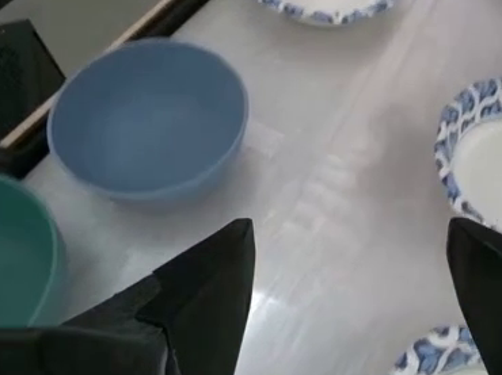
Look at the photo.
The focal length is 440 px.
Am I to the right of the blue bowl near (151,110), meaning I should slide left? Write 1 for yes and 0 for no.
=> 1
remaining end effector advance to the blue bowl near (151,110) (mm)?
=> 302mm
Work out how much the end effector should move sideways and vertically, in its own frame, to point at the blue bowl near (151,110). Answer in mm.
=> 160mm left / 37mm down
